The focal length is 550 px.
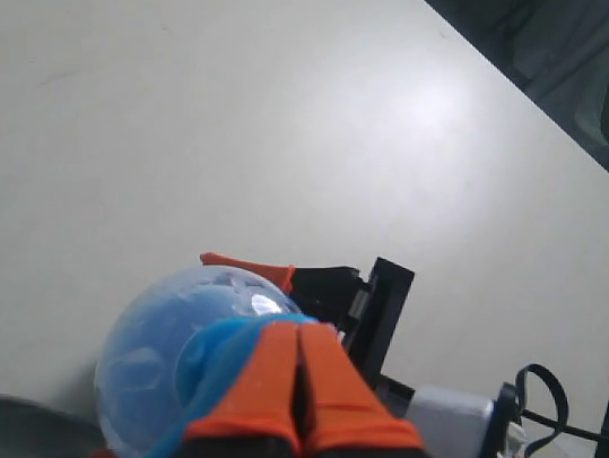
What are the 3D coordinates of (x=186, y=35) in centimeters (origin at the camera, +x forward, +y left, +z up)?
(50.0, 10.6, 17.4)

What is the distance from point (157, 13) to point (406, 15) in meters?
0.306

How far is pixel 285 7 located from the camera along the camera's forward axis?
1.879 feet

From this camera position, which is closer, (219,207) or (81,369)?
(81,369)

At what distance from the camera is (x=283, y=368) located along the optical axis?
95mm

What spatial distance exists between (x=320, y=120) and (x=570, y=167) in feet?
1.086

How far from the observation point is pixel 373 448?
74 millimetres

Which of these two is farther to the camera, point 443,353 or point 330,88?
point 330,88

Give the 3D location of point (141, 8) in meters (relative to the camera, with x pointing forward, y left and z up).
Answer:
(0.491, 0.144, 0.195)

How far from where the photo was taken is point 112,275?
0.378 meters

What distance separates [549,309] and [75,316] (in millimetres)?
430

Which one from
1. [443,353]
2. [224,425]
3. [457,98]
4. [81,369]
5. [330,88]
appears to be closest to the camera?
[224,425]

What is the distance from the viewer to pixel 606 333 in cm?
56.8

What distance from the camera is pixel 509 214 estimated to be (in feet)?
1.915

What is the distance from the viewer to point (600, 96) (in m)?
1.511

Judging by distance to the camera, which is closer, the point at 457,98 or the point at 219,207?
the point at 219,207

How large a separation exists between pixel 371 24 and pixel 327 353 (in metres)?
0.584

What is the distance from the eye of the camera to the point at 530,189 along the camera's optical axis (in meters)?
0.616

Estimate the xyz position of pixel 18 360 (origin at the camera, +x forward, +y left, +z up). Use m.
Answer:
(0.332, 0.170, -0.078)

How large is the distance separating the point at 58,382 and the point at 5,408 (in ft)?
0.104

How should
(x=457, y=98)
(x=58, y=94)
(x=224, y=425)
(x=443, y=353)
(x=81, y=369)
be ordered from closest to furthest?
(x=224, y=425)
(x=81, y=369)
(x=58, y=94)
(x=443, y=353)
(x=457, y=98)

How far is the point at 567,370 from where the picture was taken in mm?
523
